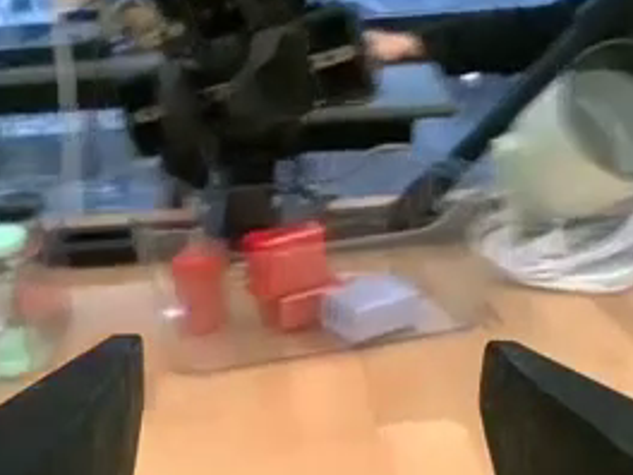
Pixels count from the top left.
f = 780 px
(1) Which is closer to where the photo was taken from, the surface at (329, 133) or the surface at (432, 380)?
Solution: The surface at (432, 380).
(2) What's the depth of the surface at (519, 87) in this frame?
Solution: 72.9 cm.
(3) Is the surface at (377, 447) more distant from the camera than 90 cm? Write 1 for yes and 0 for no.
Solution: 0
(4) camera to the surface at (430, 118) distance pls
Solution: 108.3 cm.
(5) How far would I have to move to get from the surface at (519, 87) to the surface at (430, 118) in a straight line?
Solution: 35.5 cm.
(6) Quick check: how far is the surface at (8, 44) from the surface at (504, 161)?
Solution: 90.0 cm.
